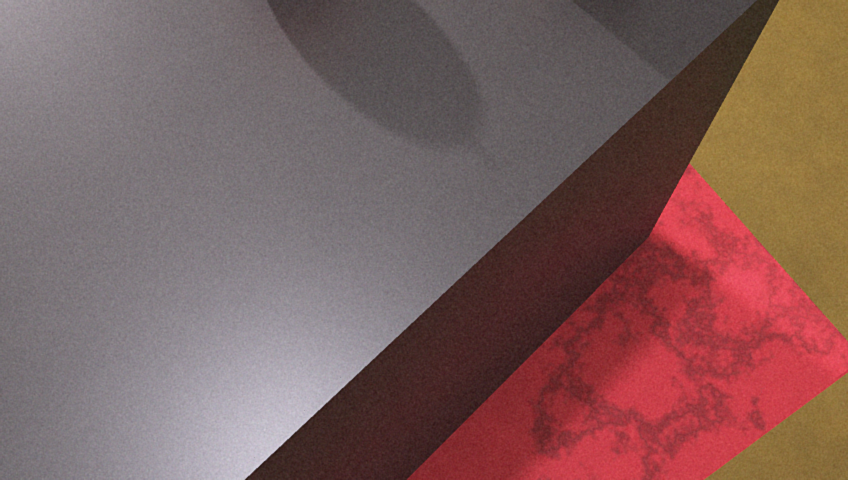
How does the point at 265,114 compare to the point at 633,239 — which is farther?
the point at 633,239

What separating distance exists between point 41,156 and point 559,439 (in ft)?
1.549

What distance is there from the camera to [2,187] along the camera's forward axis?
44.1 cm

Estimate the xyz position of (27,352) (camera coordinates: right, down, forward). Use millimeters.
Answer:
(-172, 49, 409)

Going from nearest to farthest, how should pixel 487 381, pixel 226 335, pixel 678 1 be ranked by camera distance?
1. pixel 226 335
2. pixel 678 1
3. pixel 487 381

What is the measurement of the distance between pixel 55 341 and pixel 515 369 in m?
0.442

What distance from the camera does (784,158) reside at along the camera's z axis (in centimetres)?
162.1

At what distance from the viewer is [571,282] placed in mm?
681

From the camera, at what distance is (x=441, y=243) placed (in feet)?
1.416

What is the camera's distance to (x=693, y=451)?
75.8cm

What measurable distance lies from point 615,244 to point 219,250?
14.60 inches

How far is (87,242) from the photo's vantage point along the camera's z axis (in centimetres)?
43.0

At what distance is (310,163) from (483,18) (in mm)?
119

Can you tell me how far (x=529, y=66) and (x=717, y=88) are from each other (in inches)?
6.63

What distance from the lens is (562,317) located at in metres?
0.775

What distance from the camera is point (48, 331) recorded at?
16.26 inches

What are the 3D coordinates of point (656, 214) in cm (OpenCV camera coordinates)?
(19.0, -2.1, 77.0)

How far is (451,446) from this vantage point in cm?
75.8

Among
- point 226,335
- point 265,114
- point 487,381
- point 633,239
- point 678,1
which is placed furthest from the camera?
point 633,239

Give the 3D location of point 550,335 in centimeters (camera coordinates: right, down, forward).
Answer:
(10.7, 8.1, 79.7)

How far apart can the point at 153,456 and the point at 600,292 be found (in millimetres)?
500

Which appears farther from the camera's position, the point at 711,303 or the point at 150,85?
the point at 711,303
